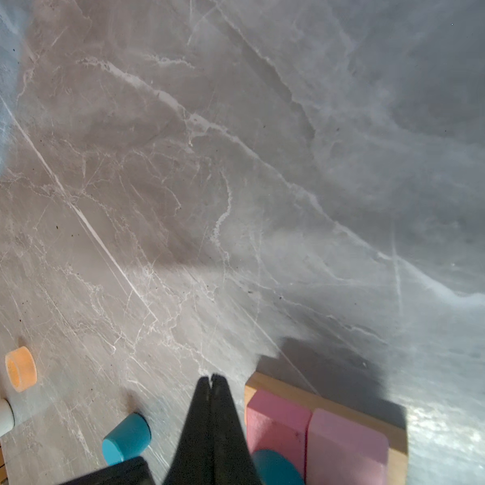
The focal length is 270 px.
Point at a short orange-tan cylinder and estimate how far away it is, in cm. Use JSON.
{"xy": [21, 369], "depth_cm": 35.9}
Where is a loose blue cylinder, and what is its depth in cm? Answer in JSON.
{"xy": [127, 437], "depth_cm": 22.1}
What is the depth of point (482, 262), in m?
0.101
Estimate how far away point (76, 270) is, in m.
0.267
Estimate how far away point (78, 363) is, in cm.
29.1
